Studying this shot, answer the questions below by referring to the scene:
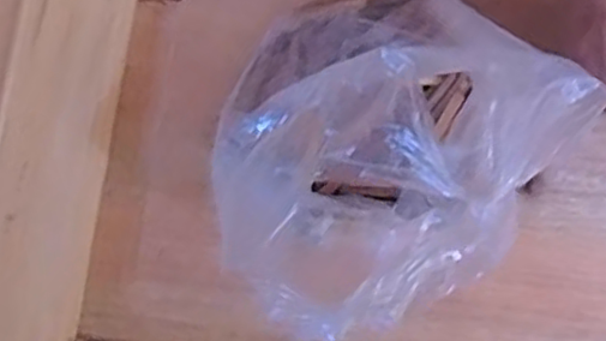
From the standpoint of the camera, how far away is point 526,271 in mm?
481

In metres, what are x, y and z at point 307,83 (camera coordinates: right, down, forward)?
(0.003, -0.047, 0.418)

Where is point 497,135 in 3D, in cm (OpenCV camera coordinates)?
(8.6, -1.6, 34.3)

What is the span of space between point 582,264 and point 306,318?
0.694ft

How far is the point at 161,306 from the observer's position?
48.7 cm

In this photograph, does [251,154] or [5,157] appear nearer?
[251,154]

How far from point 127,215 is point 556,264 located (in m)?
0.27

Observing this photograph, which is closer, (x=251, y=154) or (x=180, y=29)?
(x=251, y=154)

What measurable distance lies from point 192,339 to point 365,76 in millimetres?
205

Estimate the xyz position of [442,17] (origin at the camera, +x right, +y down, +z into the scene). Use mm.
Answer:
(84, -93, 472)

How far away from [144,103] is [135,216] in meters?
0.07

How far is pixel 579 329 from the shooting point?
18.56 inches

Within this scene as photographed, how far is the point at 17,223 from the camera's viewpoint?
48.8 cm

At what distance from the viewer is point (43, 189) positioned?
1.620 feet

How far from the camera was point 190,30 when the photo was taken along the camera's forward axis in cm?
50.9

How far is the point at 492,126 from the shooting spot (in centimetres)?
34.4

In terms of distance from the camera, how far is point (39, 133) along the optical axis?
0.50 metres

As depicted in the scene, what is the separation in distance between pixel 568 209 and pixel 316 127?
0.613 feet

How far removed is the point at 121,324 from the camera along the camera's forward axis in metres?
0.48

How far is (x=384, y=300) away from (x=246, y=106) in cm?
17.5

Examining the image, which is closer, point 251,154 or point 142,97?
point 251,154
